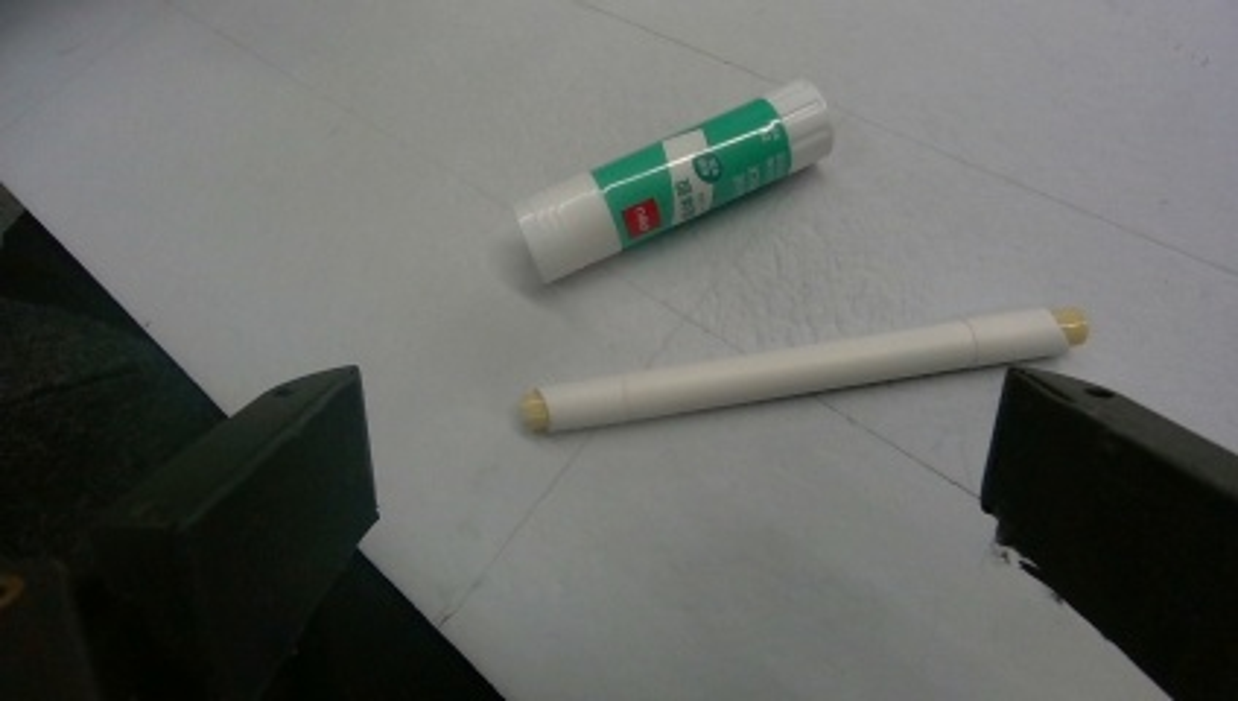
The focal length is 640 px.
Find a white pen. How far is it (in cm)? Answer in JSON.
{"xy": [804, 366], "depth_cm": 16.9}
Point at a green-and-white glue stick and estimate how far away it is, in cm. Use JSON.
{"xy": [673, 176], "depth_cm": 18.3}
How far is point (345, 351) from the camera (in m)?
0.204
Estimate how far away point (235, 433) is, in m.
0.073
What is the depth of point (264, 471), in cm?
6.7
